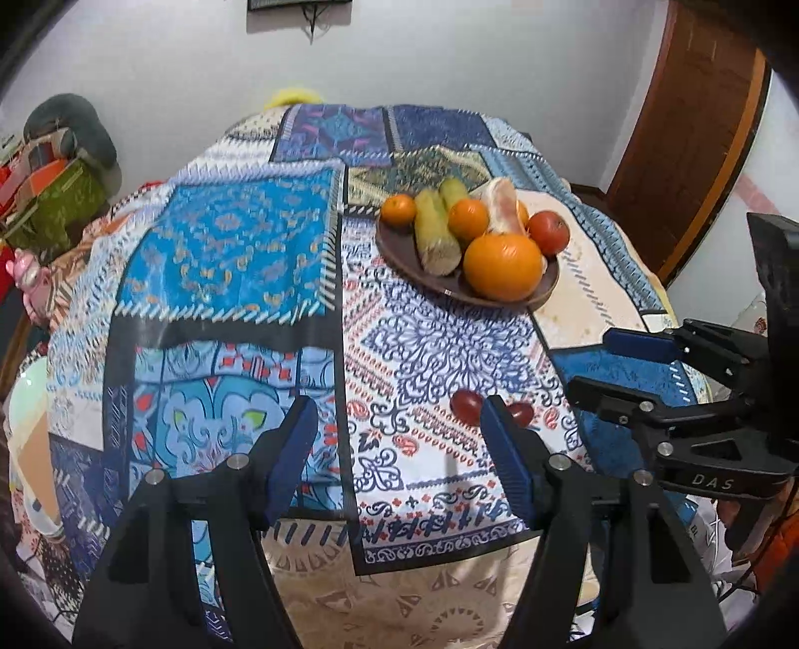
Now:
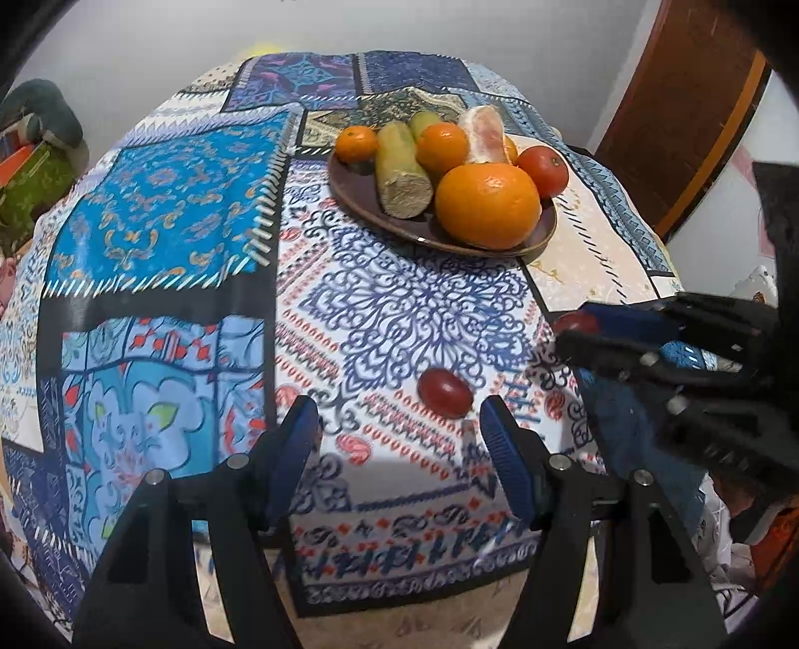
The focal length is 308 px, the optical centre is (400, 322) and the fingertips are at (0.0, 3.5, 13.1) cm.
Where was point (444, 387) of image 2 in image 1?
[470, 403]
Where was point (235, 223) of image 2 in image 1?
[304, 272]
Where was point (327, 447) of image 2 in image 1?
[385, 444]
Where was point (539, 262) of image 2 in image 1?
[543, 309]
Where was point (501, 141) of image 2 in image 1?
[514, 209]
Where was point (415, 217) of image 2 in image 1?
[448, 275]
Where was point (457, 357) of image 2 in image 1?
[478, 382]
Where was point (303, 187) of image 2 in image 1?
[356, 245]
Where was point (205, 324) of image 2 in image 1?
[284, 352]
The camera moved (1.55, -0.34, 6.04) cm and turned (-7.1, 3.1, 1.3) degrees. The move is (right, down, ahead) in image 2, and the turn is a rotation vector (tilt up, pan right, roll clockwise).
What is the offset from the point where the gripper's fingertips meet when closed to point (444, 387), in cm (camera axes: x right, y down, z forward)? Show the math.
Match in image 1: (470, 403)
Lens distortion: too large to triangulate
Estimated depth: about 14.0 cm
Right of the camera = (x - centre x) * depth / focal length = (444 - 400) * 14.0 / 308 = 2.0 cm
Down from the camera = (y - centre y) * depth / focal length = (387 - 322) * 14.0 / 308 = 3.0 cm
Offset = (right, down, depth) - fingertips = (2.0, 3.0, 14.0) - (0.0, 3.5, 13.1) = (2.0, -0.5, 0.9) cm
Between the fingers? maybe
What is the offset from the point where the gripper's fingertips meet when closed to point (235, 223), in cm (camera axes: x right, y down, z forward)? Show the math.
Match in image 1: (304, 272)
Lens distortion: too large to triangulate
Estimated depth: about 18.1 cm
Right of the camera: about -11.3 cm
Down from the camera: about -6.7 cm
Offset = (right, down, depth) - fingertips = (-11.3, -6.7, 18.1) - (0.0, 3.5, 13.1) = (-11.3, -10.2, 5.0) cm
Between the fingers? no
